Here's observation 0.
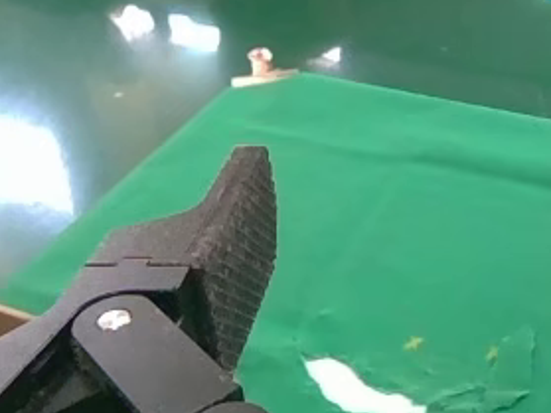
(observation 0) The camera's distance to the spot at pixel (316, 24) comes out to 2.9 m.
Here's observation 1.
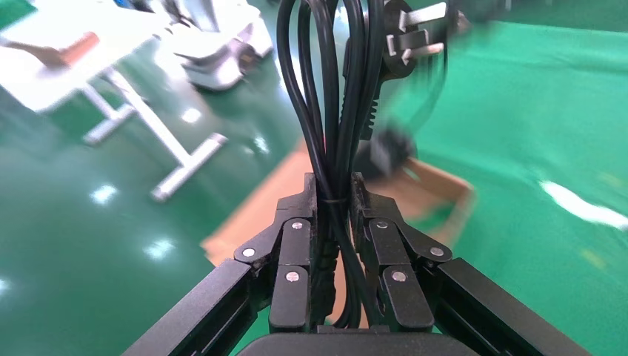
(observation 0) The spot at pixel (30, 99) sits 2.6 m from the camera.
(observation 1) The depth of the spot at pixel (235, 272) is 0.1 m.
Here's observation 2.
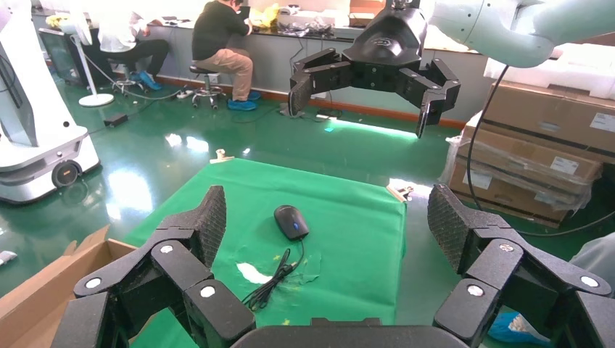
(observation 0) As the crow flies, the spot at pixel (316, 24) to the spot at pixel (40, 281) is 2.2 m.
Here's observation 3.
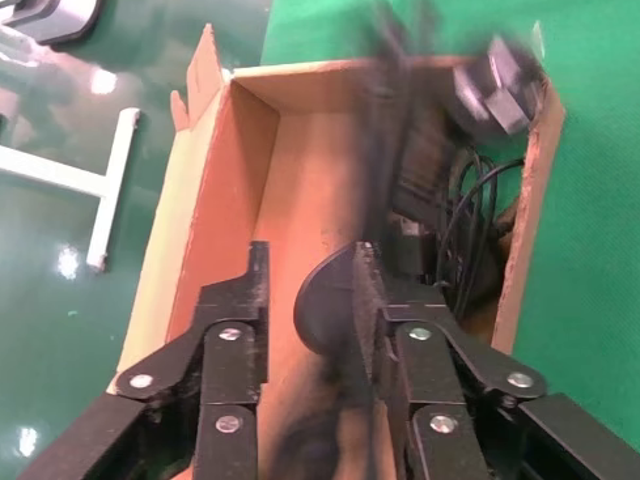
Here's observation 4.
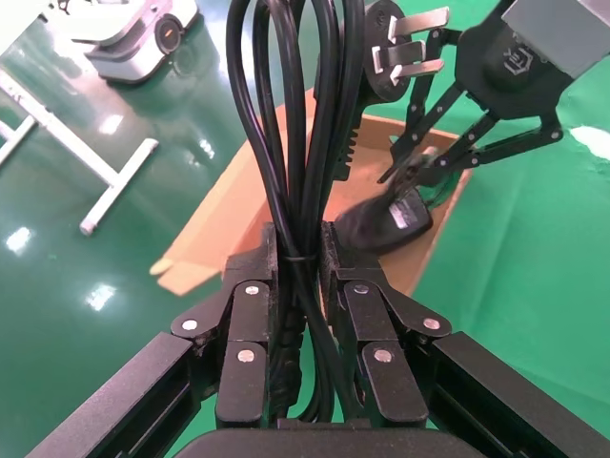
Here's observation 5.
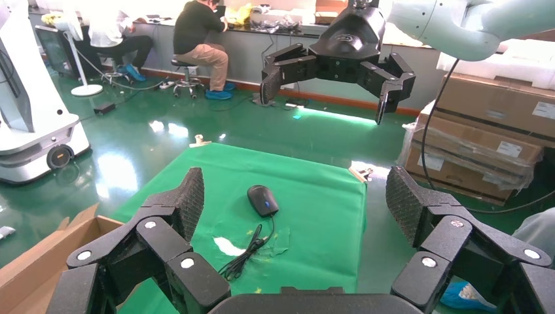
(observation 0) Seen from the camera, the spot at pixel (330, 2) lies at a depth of 3.0 m.
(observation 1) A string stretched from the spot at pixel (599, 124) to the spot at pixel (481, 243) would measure 0.3 m.
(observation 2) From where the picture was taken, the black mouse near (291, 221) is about 0.7 m away.
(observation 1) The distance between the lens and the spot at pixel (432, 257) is 0.1 m.
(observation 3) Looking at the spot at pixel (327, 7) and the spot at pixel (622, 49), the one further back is the spot at pixel (327, 7).
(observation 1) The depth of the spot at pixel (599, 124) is 0.5 m.
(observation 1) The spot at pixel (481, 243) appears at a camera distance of 0.4 m.
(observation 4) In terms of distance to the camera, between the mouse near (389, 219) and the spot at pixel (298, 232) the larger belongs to the mouse near (389, 219).
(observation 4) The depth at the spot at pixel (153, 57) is 2.0 m.
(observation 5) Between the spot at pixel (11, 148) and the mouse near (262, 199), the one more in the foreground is the mouse near (262, 199).
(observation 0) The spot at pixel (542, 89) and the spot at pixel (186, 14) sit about 1.2 m from each other.
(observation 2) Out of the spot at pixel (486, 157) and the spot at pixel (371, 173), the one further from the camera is the spot at pixel (371, 173).
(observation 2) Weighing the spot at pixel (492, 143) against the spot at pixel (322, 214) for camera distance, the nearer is the spot at pixel (322, 214).
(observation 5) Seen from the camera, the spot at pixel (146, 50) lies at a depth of 3.8 m.
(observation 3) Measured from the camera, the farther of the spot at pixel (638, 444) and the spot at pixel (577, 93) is the spot at pixel (577, 93).
